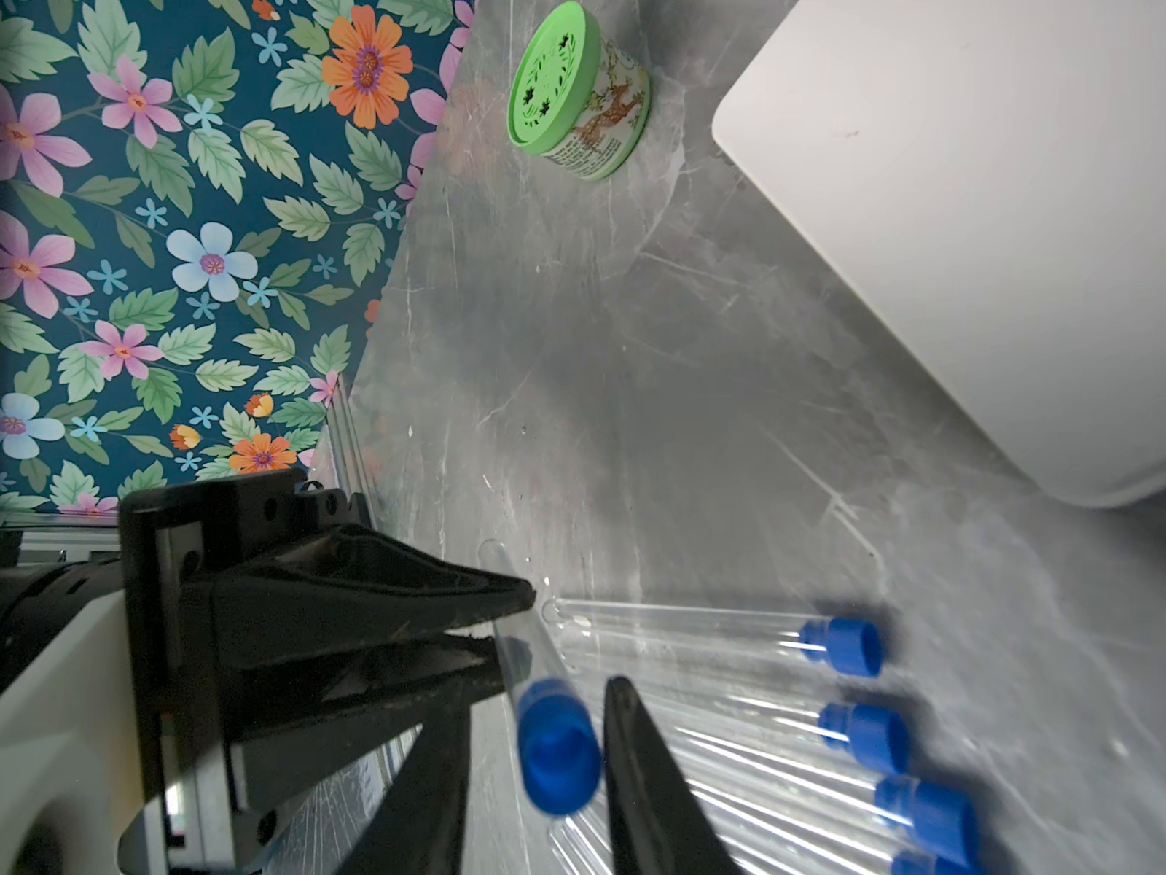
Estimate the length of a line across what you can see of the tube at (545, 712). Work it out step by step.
Actual span ≈ 1.3 cm
Edges: (515, 719), (584, 705)
Span in the image = √((584 - 515)² + (719 - 705)²) = 70 px
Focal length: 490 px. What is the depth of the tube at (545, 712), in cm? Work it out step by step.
Distance from the camera = focal length × actual span / span in the image = 490 × 1.3 / 70 = 9.1 cm
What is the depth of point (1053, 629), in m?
0.124
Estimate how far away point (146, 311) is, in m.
0.590
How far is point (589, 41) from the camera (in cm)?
23.9
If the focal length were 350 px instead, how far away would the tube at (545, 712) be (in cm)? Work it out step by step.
Distance from the camera = focal length × actual span / span in the image = 350 × 1.3 / 70 = 6.5 cm
